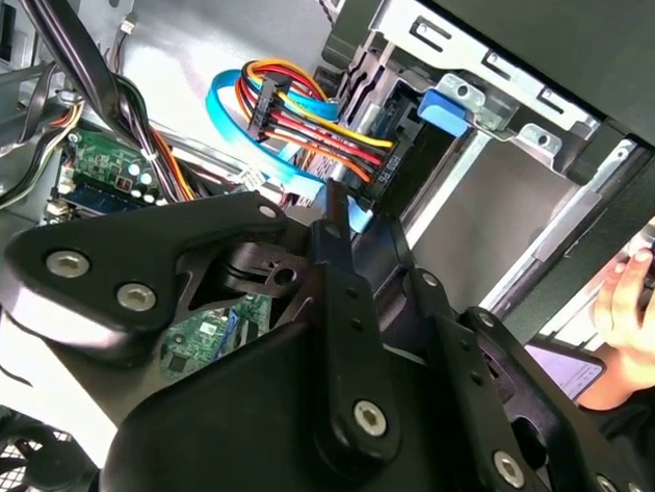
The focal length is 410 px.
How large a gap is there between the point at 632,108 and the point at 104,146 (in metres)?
0.294

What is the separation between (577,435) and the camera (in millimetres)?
91

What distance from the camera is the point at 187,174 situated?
244 mm

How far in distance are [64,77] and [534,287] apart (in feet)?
0.886

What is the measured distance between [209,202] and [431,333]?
2.52 inches

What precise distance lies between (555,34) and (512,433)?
10.5 centimetres

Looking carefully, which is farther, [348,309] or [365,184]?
[365,184]

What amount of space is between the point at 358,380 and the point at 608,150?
0.122m

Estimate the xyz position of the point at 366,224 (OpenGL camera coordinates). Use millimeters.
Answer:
(15, 9, -162)

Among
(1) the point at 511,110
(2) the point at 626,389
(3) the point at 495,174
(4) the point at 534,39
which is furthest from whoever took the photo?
(2) the point at 626,389

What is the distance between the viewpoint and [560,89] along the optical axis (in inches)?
4.92

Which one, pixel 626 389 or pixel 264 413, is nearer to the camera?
pixel 264 413

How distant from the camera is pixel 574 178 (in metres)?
0.142

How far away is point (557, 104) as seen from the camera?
12.8cm

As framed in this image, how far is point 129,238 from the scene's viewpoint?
0.080 meters

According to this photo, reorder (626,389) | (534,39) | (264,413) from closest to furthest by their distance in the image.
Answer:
(264,413), (534,39), (626,389)

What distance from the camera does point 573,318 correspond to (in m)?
0.403

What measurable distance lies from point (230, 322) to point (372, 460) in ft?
1.008

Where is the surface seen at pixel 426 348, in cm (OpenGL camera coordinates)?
(2.4, -2.5, -10.1)

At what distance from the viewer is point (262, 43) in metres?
0.267

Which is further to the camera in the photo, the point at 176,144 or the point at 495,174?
the point at 176,144

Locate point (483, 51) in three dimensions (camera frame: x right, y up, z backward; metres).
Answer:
(0.046, 0.057, -0.119)

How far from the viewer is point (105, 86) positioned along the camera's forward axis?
17.1cm
